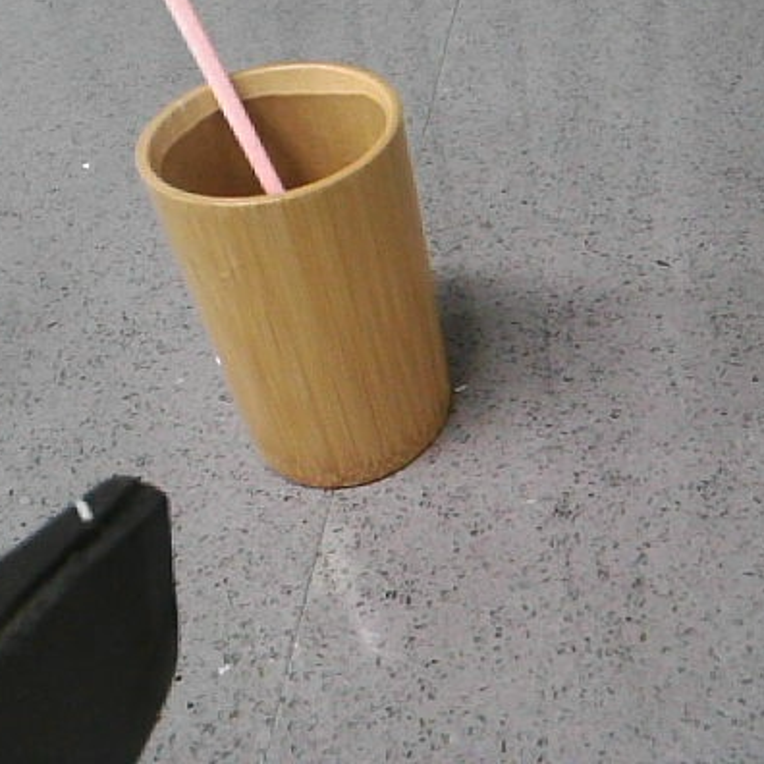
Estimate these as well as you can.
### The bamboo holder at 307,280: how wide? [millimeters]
76 mm

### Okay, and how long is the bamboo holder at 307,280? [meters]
0.149 m

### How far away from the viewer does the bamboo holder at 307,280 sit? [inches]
11.1 in

